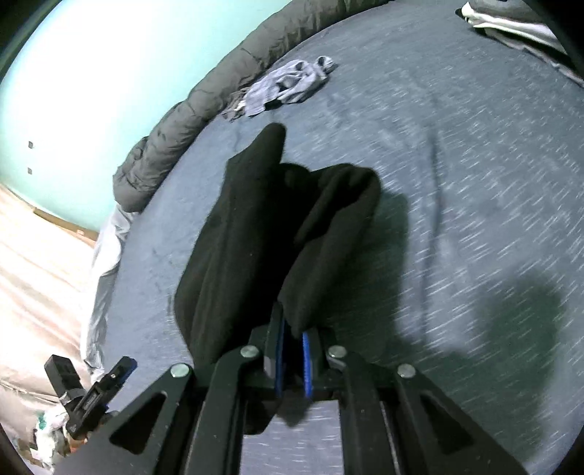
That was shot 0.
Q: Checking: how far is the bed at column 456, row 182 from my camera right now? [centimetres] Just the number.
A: 14.5
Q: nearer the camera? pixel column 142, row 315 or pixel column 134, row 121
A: pixel column 142, row 315
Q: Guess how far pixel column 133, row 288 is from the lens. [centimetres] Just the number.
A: 61.3
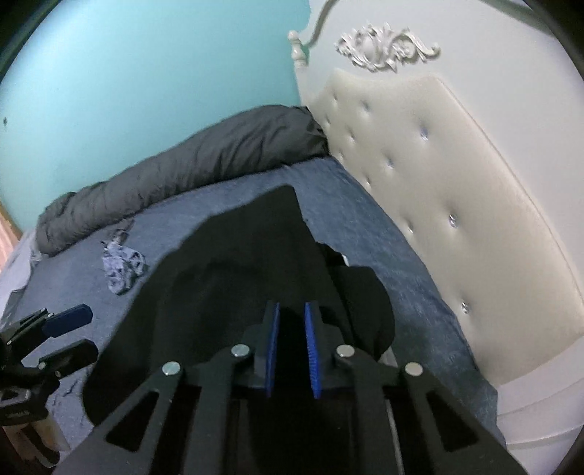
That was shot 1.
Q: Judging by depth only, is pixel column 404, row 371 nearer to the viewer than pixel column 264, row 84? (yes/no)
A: Yes
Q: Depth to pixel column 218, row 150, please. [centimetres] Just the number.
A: 73.9
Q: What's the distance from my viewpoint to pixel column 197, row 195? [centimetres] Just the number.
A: 79.2
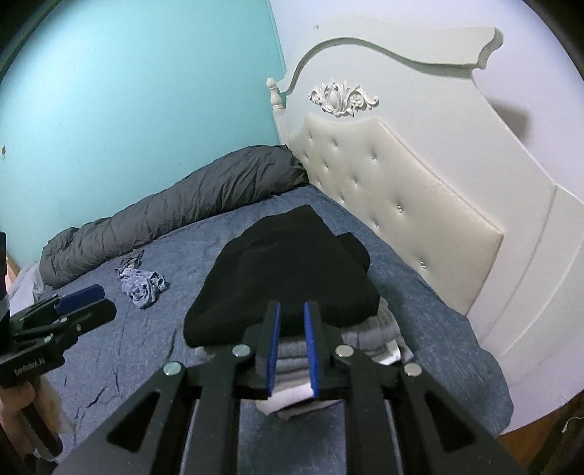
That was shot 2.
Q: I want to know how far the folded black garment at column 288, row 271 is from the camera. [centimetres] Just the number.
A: 26.8
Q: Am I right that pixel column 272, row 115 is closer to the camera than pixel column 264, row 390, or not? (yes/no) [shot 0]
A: No
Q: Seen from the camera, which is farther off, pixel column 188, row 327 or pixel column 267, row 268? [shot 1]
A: pixel column 267, row 268
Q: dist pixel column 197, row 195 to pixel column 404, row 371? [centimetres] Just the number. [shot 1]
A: 86.8
